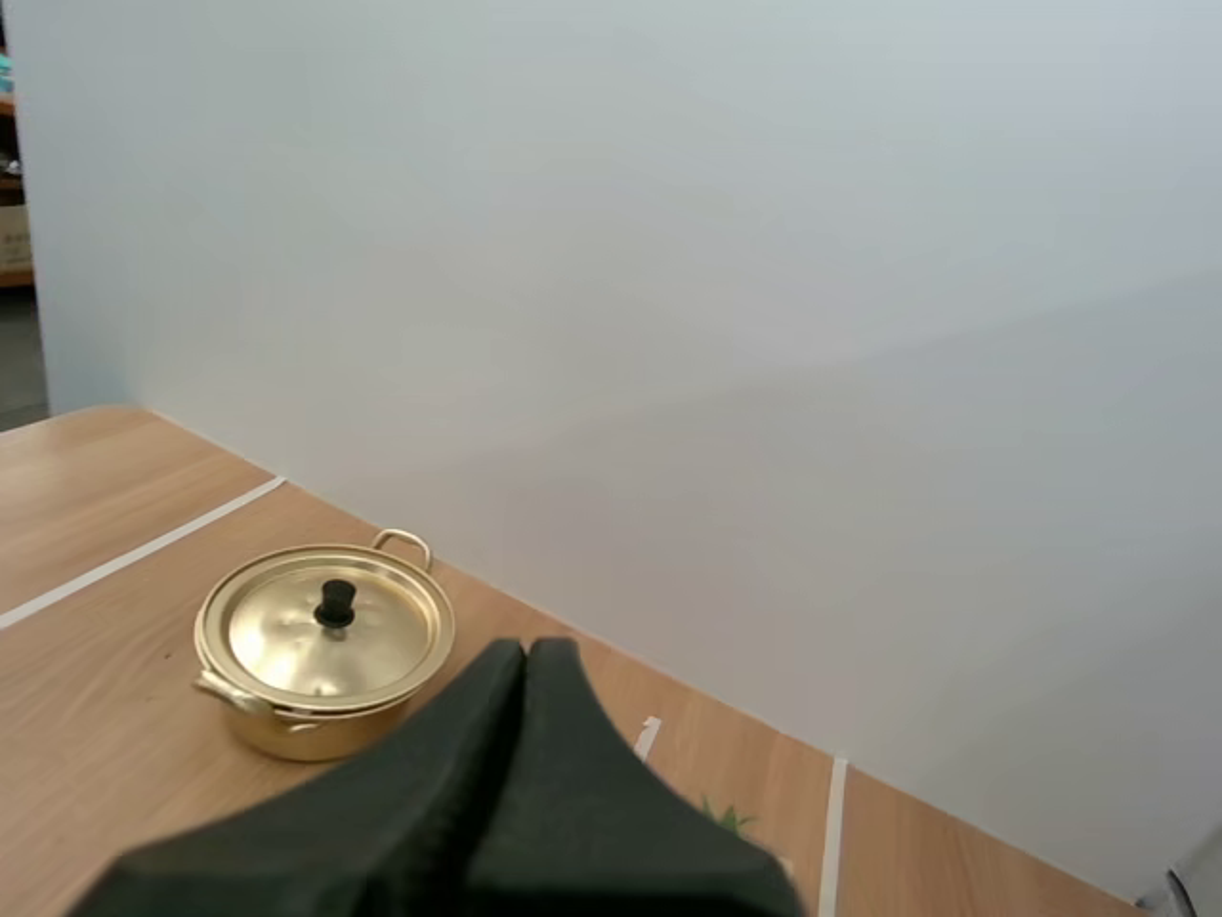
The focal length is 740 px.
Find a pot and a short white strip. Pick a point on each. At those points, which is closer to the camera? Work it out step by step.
Pot: pixel (319, 639), depth: about 50.0 cm
Short white strip: pixel (197, 524), depth: about 67.5 cm
Depths: 50.0 < 67.5
Closer: pot
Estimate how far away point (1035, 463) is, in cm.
51.5
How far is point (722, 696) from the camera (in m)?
0.675
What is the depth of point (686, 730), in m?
0.634
